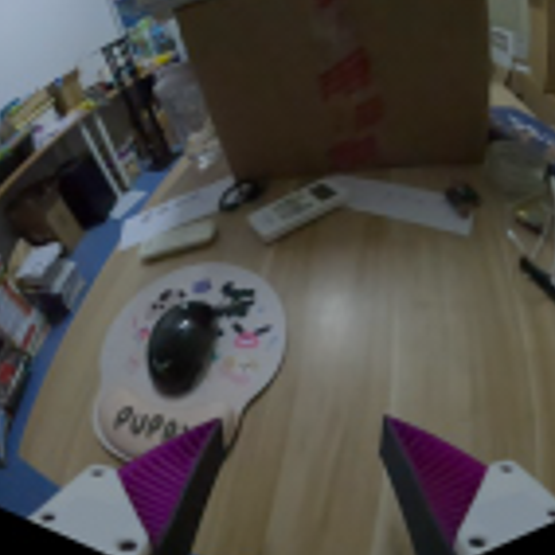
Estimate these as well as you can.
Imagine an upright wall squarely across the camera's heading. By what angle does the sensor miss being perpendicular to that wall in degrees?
Roughly 44°
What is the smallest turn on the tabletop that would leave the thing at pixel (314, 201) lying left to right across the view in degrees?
Roughly 26°
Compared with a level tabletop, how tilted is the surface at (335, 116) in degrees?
Roughly 89°
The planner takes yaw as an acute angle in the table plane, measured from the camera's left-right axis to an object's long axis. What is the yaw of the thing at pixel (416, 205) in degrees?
Roughly 34°
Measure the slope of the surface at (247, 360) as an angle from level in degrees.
Roughly 1°
